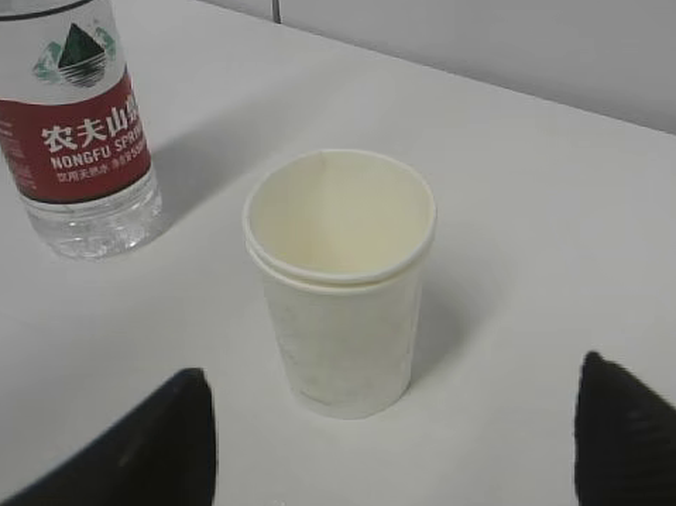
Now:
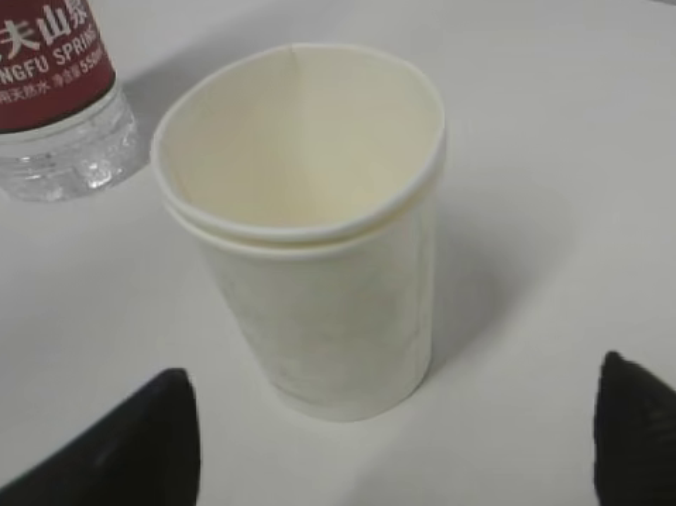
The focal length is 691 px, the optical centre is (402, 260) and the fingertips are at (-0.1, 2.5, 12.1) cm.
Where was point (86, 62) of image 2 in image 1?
[136, 149]
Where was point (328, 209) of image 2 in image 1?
[351, 262]
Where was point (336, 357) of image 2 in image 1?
[355, 366]
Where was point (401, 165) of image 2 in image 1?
[398, 234]
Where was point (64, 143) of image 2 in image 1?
[111, 212]
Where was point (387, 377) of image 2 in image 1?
[385, 383]
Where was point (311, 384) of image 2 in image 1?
[332, 389]
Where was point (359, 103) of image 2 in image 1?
[369, 190]
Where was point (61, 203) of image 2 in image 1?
[99, 260]
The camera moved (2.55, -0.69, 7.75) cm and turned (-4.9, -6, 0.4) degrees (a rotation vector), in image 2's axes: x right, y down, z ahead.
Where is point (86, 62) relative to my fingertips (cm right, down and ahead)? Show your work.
Same point in image 1: (136, 149)
Lens distortion: small
With the camera's turn undone = (136, 149) rotated by (4.9, 6, -0.4) degrees = (211, 94)
Shift in x = 211 - 86 = 125 px
Pixels from centre = 211 - 402 = -191 px
Depth = (focal length × move right - pixels from centre × move ahead) / shift = (691 × 2.55 - (-191) × 7.75) / 125 = (1762.05 - (-1480.25)) / 125 = 3242.3 / 125 = 25.9 cm
Right of the camera ≈ -11.7 cm
Down from the camera ≈ -7.3 cm
Offset = (right, down, depth) - fingertips = (-11.7, -7.3, 25.9) - (-0.1, 2.5, 12.1) = (-11.6, -9.8, 13.8) cm
If I closed now, would that point be between the fingertips? no
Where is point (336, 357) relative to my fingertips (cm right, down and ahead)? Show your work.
Same point in image 1: (355, 366)
Lens distortion: small
With the camera's turn undone = (355, 366) rotated by (4.9, 6, -0.4) degrees = (428, 306)
Shift in x = 428 - 336 = 92 px
Pixels from centre = 428 - 402 = 26 px
Depth = (focal length × move right - pixels from centre × move ahead) / shift = (691 × 2.55 - 26 × 7.75) / 92 = (1762.05 - 201.5) / 92 = 1560.55 / 92 = 17.0 cm
Right of the camera = (x - centre x) × depth / focal length = (336 - 402) × 17.0 / 691 = -1.6 cm
Down from the camera = (y - centre y) × depth / focal length = (357 - 260) × 17.0 / 691 = 2.4 cm
Offset = (right, down, depth) - fingertips = (-1.6, 2.4, 17.0) - (-0.1, 2.5, 12.1) = (-1.5, -0.1, 4.9) cm
If I closed now, would that point be between the fingertips? no
